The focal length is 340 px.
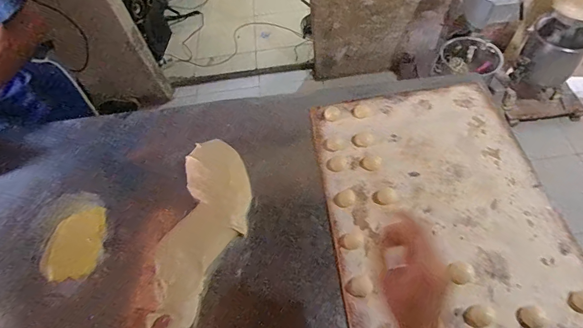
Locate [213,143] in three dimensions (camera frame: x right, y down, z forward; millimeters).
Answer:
(-168, -45, 755)

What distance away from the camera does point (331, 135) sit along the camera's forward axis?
766mm

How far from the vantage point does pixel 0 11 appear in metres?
0.91

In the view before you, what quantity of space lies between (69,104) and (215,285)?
767 mm

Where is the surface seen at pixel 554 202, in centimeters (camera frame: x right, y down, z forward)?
(131.5, 19.4, 164.2)

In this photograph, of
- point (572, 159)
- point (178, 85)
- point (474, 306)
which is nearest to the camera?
point (474, 306)

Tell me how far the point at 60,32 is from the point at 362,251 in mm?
964

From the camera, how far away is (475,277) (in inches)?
21.95

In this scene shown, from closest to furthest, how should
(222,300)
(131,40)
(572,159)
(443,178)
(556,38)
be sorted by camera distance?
1. (222,300)
2. (443,178)
3. (556,38)
4. (572,159)
5. (131,40)

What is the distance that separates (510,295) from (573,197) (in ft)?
4.85

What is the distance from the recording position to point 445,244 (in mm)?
601

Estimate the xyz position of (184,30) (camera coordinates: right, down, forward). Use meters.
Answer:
(-0.734, -0.925, 2.406)

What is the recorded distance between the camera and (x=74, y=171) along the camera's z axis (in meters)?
0.79

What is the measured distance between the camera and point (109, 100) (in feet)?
6.35

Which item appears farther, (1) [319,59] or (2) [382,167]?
(1) [319,59]

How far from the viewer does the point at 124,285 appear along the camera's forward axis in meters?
0.63

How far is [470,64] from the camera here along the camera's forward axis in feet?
5.68

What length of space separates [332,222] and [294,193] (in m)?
0.10

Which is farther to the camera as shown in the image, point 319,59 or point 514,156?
point 319,59

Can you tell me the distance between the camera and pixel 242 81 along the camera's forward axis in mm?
2140

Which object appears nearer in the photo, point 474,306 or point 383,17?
point 474,306

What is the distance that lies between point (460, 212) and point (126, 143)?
738 mm

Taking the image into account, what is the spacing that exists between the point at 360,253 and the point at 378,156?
0.719ft
